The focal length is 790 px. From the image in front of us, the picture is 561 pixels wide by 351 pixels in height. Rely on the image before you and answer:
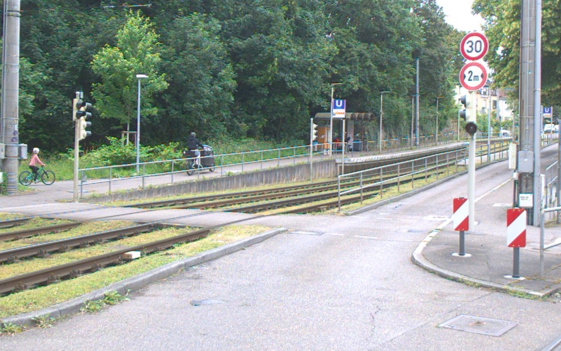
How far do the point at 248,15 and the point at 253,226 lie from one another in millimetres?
35297

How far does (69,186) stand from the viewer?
91.7 ft

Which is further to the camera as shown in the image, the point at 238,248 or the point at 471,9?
the point at 471,9

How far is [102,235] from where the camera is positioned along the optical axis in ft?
50.7

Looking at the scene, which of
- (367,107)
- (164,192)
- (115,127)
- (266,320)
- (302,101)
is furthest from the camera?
(367,107)

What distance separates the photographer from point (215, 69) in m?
44.2

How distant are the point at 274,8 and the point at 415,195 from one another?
81.6 ft

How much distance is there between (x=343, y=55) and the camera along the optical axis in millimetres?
56897

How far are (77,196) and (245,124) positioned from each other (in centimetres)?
2321

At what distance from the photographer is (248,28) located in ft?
163

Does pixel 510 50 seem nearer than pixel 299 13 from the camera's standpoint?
Yes

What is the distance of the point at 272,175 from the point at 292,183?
1234 millimetres

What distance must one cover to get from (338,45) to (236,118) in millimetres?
13216

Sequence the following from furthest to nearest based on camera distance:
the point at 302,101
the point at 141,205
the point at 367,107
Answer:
1. the point at 367,107
2. the point at 302,101
3. the point at 141,205

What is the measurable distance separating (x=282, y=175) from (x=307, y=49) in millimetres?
14470

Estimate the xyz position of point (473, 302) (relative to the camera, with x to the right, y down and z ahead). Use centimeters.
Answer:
(220, 138, 909)

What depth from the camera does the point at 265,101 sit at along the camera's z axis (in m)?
46.8

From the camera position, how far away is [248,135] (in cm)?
5238

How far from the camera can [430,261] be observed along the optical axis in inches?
480

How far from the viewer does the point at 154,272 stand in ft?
32.8

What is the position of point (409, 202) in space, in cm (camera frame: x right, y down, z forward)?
(381, 77, 2340)

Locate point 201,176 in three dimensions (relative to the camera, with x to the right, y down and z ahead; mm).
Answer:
(-3403, 21, 33645)

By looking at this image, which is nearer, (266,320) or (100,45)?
(266,320)
